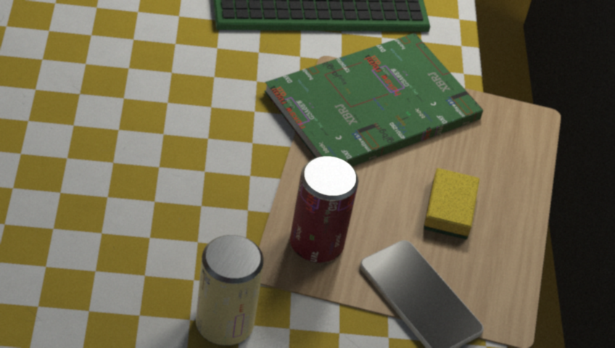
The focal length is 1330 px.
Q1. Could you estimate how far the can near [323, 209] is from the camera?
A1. Maybe 4.9 ft.

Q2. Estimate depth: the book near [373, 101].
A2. That's 5.7 ft.

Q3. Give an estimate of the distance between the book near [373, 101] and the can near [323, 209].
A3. They're about 0.9 ft apart.

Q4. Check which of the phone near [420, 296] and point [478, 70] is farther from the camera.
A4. Point [478, 70] is further.

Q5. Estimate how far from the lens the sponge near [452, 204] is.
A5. Roughly 5.3 ft.

